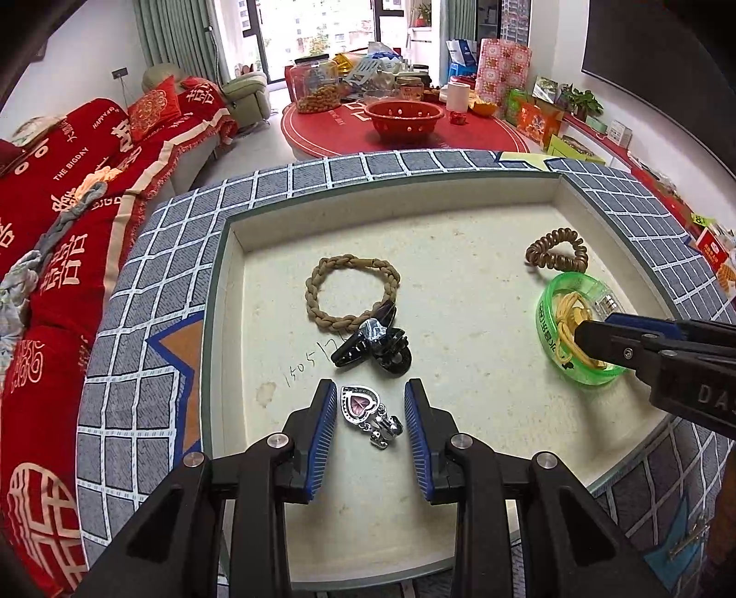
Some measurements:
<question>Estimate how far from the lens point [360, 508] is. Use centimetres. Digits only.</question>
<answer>10.5</answer>
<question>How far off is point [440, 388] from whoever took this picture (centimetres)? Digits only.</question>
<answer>13.4</answer>
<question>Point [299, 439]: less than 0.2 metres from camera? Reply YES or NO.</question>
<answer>YES</answer>
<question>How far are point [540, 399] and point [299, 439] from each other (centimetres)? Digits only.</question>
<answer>12.0</answer>
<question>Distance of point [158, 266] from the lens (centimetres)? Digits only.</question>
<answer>20.8</answer>
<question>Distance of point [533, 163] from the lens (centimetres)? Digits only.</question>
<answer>27.8</answer>
